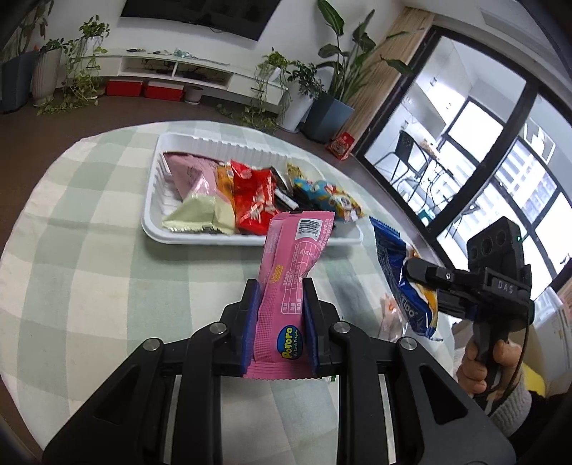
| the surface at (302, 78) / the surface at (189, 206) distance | 212cm |
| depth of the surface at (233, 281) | 20cm |
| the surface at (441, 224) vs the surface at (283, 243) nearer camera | the surface at (283, 243) |
